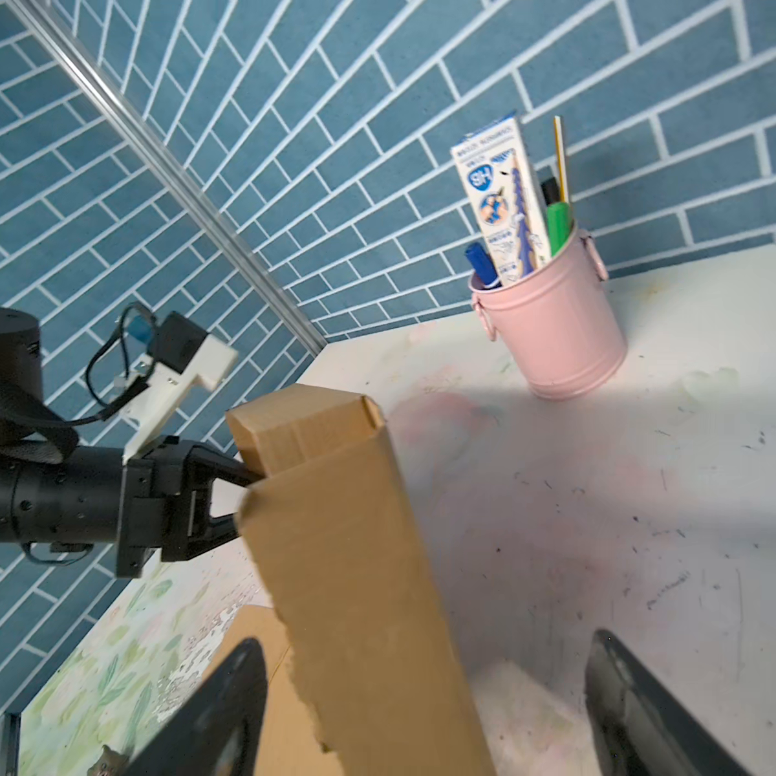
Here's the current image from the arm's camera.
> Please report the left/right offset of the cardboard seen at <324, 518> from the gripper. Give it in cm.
left 2.7
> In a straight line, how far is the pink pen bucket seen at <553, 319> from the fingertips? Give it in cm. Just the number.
29.4
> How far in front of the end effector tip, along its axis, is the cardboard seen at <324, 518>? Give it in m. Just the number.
0.042
